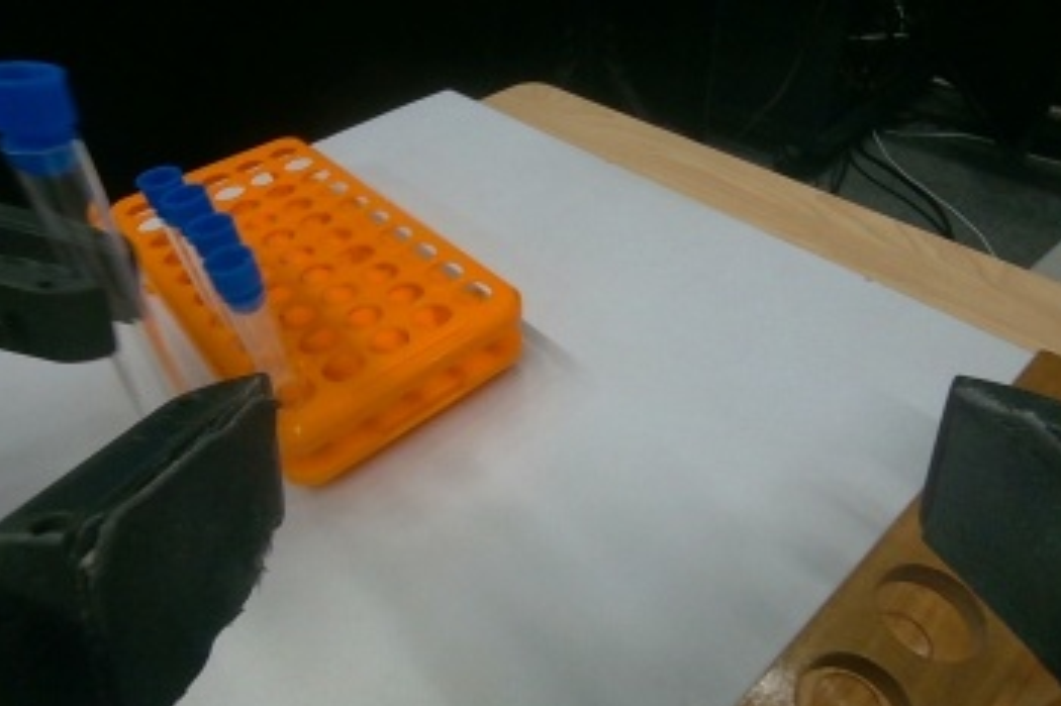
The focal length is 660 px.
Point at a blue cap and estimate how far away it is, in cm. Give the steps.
Location: (231, 268)
Opposite edges: (223, 249), (253, 309)
Span in the image = √((253 - 223)² + (309 - 249)²) = 67 px
Real span ≈ 2.1 cm
Depth = focal length · real span / span in the image = 660 · 2.1 / 67 = 20.7 cm
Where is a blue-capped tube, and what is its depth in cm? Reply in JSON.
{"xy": [16, 86], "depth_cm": 13.0}
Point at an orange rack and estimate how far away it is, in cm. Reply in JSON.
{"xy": [398, 313], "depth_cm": 29.4}
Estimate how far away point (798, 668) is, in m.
0.140
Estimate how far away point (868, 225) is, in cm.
43.2
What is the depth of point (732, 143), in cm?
154.0
